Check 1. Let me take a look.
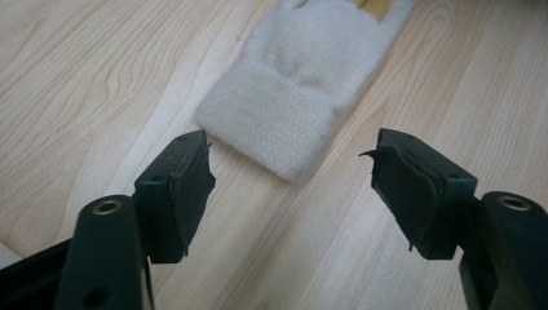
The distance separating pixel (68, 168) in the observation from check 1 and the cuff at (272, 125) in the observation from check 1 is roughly 121 millimetres.
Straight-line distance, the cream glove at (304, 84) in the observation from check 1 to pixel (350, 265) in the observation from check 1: 109 millimetres.
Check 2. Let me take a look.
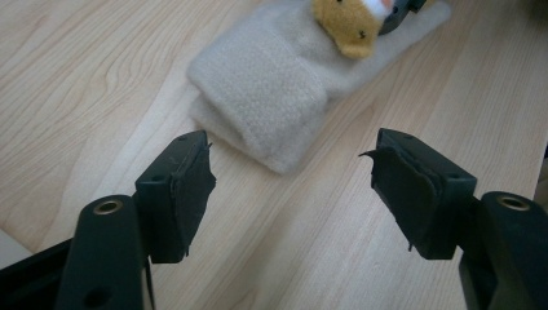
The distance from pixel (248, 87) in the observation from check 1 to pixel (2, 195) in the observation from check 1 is 149 millimetres.
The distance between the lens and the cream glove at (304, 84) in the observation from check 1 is 173 millimetres.
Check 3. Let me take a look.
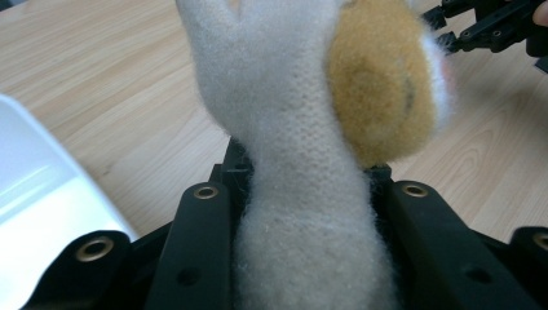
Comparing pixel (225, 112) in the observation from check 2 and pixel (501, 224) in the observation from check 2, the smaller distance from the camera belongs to pixel (501, 224) in the observation from check 2.
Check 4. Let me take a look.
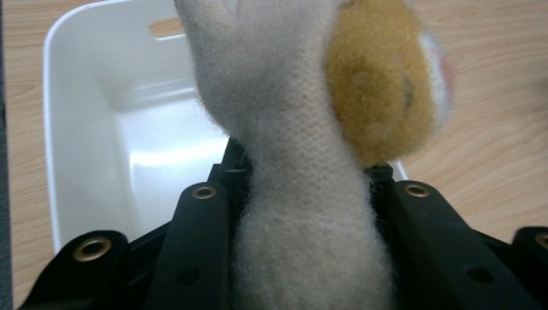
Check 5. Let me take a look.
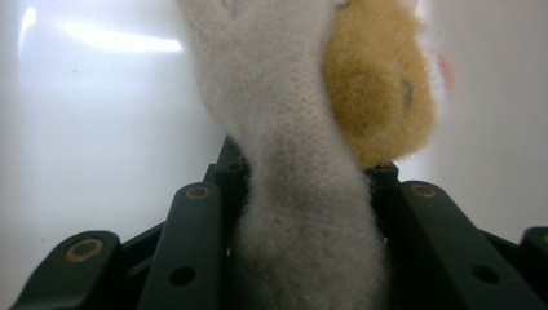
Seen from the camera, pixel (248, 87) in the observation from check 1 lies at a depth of 171 millimetres.
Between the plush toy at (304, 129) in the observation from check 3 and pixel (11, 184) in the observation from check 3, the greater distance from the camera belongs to pixel (11, 184) in the observation from check 3.
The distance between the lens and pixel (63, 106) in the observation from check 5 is 112 millimetres.
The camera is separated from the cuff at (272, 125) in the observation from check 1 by 162 millimetres.
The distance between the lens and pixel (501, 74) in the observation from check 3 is 364 millimetres.
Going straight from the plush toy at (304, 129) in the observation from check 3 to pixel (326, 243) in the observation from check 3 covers 28 millimetres.
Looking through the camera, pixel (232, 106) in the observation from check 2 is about 163 millimetres away.
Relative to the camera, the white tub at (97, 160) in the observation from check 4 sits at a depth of 221 millimetres.
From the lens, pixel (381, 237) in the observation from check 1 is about 162 millimetres away.
